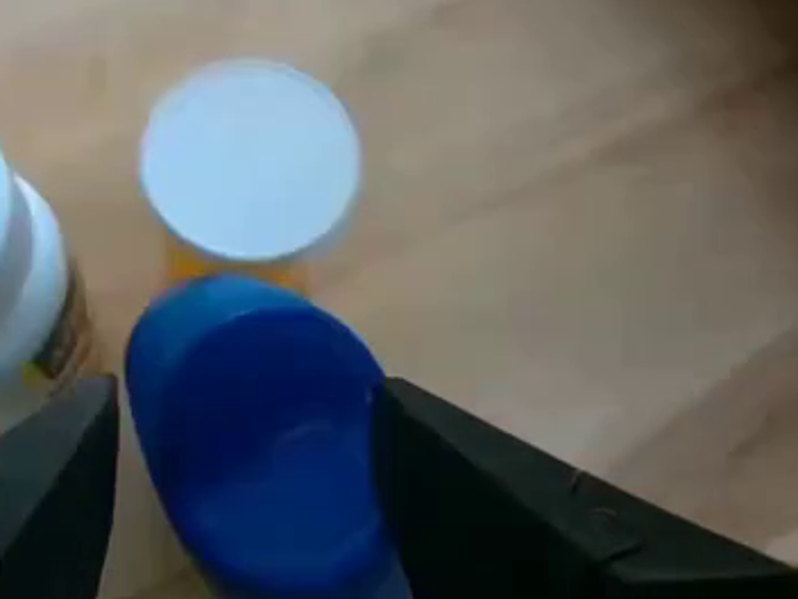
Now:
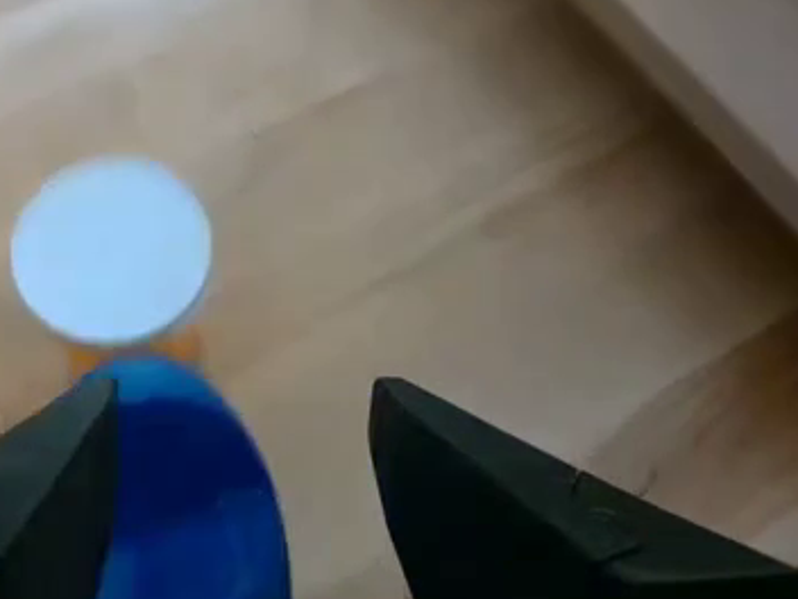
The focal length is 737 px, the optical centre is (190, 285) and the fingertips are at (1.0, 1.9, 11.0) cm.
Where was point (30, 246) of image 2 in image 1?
[164, 147]
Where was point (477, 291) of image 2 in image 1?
[597, 219]
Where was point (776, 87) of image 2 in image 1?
out of view
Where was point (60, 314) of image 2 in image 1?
[189, 224]
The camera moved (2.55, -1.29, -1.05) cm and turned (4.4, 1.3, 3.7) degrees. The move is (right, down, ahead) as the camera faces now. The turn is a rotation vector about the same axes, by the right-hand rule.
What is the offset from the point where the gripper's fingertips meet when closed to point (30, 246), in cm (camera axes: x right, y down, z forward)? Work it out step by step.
In image 1: (164, 147)
Lens distortion: small
Corrected for the turn = (164, 147) rotated by (-4.4, -1.3, -3.7) degrees = (141, 207)
Shift in x = 141 - 30 = 111 px
Pixels from centre = 141 - 190 = -49 px
Depth = (focal length * move right - pixels from centre * move ahead) / shift = (737 * 2.55 - (-49) * (-1.05)) / 111 = (1879.35 - 51.45) / 111 = 1827.9 / 111 = 16.5 cm
Right of the camera = (x - centre x) * depth / focal length = (30 - 190) * 16.5 / 737 = -3.6 cm
Down from the camera = (y - centre y) * depth / focal length = (246 - 285) * 16.5 / 737 = -0.9 cm
From the fingertips = (right, down, depth) - fingertips = (-3.6, -0.9, 16.5) - (1.0, 1.9, 11.0) = (-4.6, -2.8, 5.5) cm
Is that point where the fingertips would close? no
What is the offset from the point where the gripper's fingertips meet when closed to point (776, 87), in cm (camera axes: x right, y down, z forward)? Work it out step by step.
In image 1: out of view, so can't triangulate
Estimated depth ~ 20.7 cm
Right of the camera ~ 16.7 cm
Down from the camera ~ -5.6 cm
From the fingertips = (right, down, depth) - fingertips = (16.7, -5.6, 20.7) - (1.0, 1.9, 11.0) = (15.7, -7.5, 9.7) cm
Is that point where the fingertips would close? no
